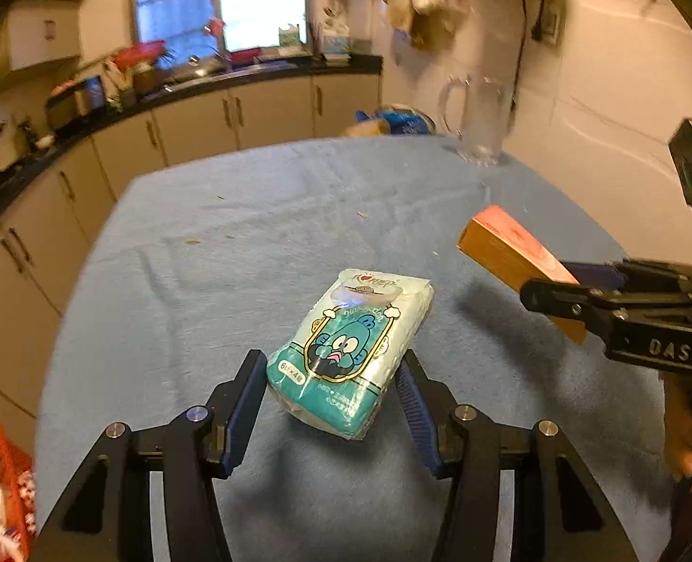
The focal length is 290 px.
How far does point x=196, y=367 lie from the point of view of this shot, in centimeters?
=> approx. 17.0 cm
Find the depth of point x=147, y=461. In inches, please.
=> approx. 2.2 in
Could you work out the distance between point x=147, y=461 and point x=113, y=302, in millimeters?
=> approx. 214 mm
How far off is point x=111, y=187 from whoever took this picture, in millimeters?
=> approx. 1080 mm
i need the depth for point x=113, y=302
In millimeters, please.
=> approx. 202 mm
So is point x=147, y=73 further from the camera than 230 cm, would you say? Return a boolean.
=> false
